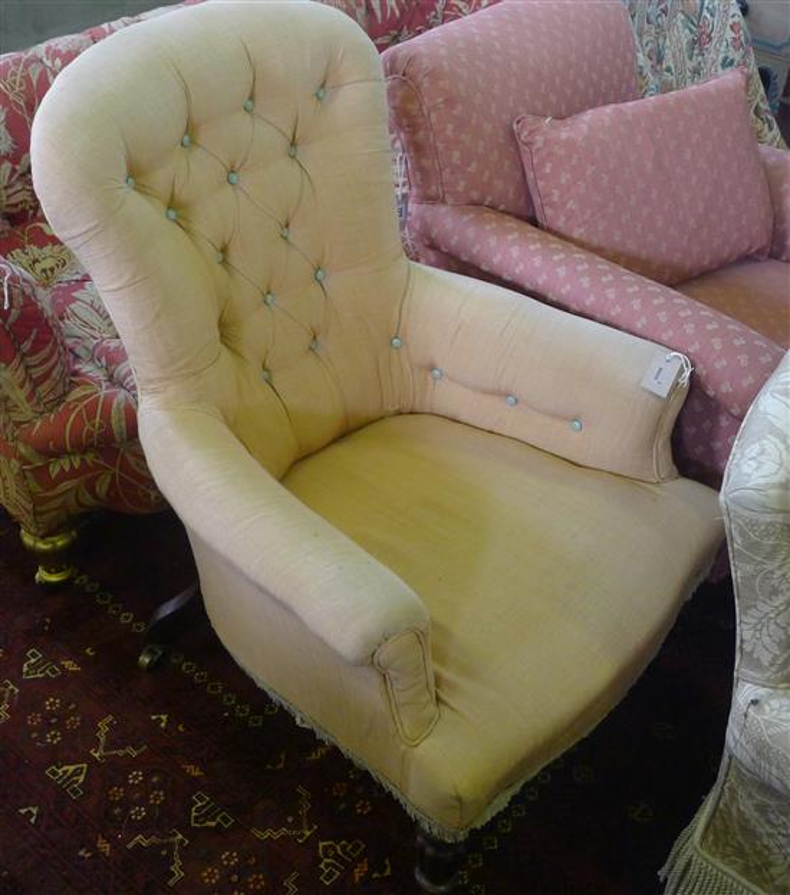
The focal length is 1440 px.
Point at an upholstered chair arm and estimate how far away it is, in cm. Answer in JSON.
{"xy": [282, 542], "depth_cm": 181.8}
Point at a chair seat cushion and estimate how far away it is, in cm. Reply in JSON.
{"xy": [512, 588], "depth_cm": 199.8}
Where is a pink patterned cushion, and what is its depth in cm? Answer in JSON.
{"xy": [655, 181], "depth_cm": 246.8}
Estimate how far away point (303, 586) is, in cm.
178.1
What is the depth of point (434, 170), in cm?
241.3
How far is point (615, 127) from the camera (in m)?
2.445
